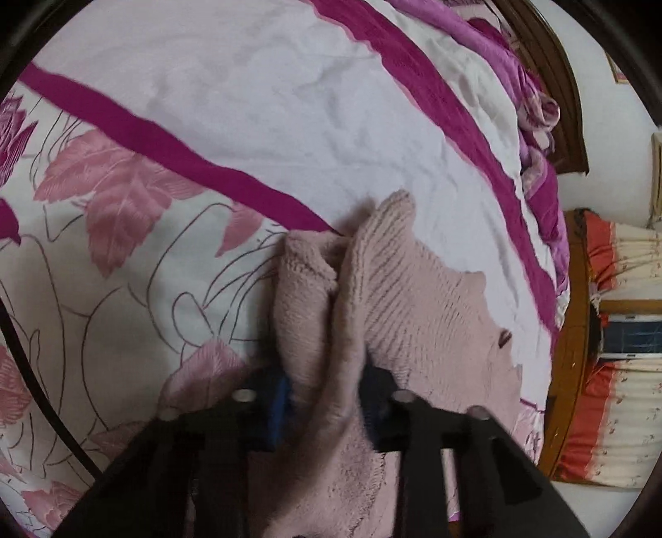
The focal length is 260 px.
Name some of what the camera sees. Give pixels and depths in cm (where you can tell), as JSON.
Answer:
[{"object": "dark wooden headboard", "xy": [567, 104]}, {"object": "dusty-pink knitted garment", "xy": [414, 315], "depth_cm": 13.7}, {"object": "black cable", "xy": [46, 406]}, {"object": "rose-printed bed cover", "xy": [124, 257], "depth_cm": 7.0}]

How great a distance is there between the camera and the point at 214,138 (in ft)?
0.286

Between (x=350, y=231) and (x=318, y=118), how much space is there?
6.6 cm

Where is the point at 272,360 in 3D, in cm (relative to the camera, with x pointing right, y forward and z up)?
(-1.9, 10.0, -3.2)

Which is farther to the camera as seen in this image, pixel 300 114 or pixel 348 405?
pixel 300 114

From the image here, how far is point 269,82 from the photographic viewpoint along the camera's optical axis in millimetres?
101

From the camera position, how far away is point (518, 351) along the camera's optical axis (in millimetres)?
335

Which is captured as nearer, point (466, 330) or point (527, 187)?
point (466, 330)

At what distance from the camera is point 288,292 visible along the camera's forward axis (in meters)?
0.097

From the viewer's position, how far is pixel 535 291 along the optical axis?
43.1 centimetres

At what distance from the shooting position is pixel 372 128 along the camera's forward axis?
0.141 metres

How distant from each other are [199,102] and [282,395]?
126 mm

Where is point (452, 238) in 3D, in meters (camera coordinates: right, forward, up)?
(0.104, 0.178, 0.034)

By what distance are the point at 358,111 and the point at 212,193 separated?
11.0 cm

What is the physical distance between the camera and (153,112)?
0.070 metres

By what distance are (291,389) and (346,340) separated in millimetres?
29

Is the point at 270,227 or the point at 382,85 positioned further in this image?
the point at 382,85

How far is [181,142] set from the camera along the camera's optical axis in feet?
0.261
